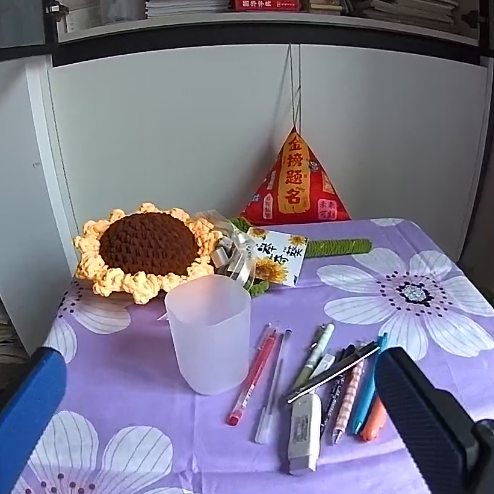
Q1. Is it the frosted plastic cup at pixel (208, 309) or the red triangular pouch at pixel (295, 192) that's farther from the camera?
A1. The red triangular pouch

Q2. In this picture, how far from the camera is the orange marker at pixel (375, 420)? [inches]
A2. Approx. 11.2 inches

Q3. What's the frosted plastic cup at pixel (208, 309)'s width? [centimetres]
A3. Approx. 6.8 centimetres

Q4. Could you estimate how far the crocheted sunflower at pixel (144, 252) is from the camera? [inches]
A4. Approx. 17.8 inches

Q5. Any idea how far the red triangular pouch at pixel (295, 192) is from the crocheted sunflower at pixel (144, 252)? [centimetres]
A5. Approx. 33.6 centimetres

